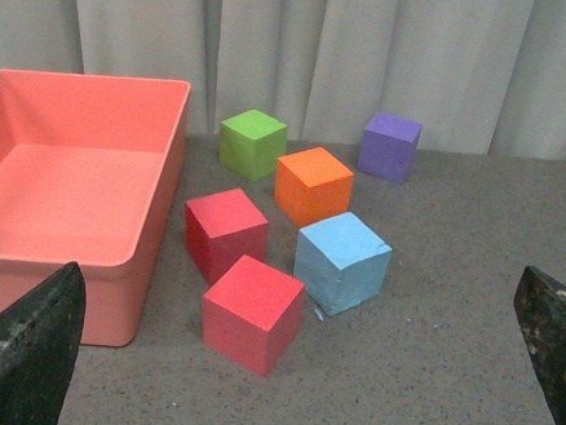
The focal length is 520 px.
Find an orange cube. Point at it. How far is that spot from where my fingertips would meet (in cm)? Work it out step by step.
Where the fingertips would meet: at (300, 282), depth ≈ 10.2 cm
Orange cube: at (314, 184), depth ≈ 53.3 cm
Ahead = object depth - fingertip depth = 53.3 - 10.2 = 43.1 cm
Right of the fingertips ≈ 5.8 cm
Down from the fingertips ≈ -2.3 cm
Straight-line distance = √(ahead² + right² + down²) = √(43.1² + 5.8² + (-2.3)²) = 43.5 cm
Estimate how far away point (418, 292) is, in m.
0.494
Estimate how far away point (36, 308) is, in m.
0.082
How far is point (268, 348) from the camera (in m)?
0.387
